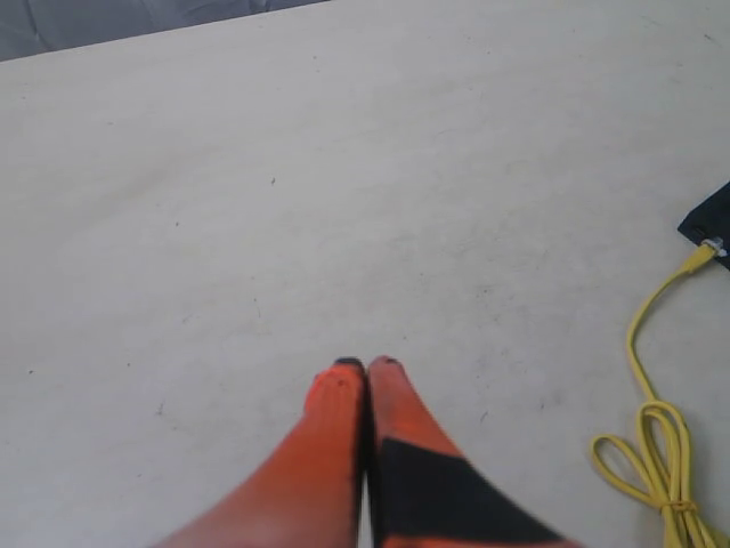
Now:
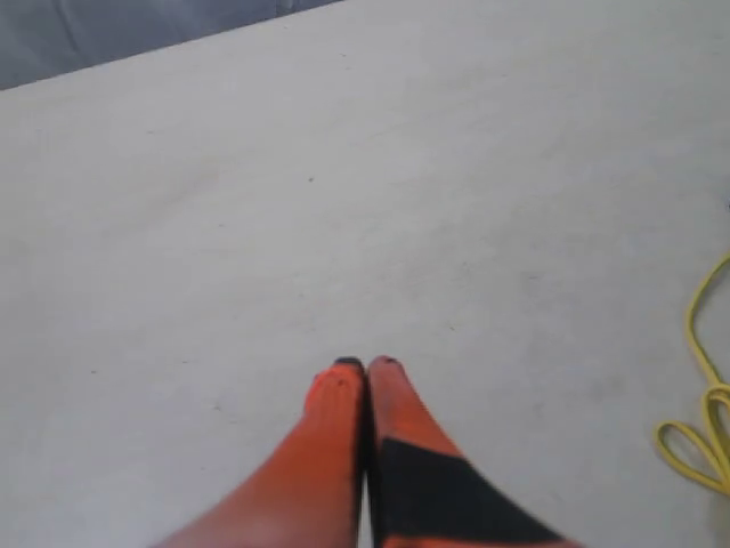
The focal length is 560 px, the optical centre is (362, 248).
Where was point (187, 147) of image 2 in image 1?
[150, 142]
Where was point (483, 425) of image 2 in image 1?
hidden
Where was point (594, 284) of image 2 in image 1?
[544, 299]
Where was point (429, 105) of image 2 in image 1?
[396, 114]
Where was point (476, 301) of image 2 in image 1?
[430, 311]
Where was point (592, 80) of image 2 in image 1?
[554, 99]
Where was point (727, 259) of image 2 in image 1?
[669, 281]
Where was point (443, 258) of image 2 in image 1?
[400, 267]
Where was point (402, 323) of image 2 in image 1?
[357, 330]
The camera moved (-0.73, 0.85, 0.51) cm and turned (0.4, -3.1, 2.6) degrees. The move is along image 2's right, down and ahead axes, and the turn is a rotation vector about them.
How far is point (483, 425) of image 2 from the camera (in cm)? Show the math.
Match in image 1: hidden, so can't triangulate
Estimated depth ~ 34.9 cm
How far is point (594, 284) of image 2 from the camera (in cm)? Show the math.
Match in image 1: (544, 299)
Lens distortion: small
With the camera's turn undone = (544, 299) rotated by (-0.4, 3.1, -2.6) degrees = (581, 295)
Parallax in x = 581 - 594 = -13 px
Pixels from centre = 581 - 362 = 219 px
Depth = (focal length * move right - pixels from centre * move ahead) / parallax = (560 * (-0.73) - 219 * 0.51) / (-13) = (-408.8 - 111.69) / (-13) = -520.49 / (-13) = 40.0 cm
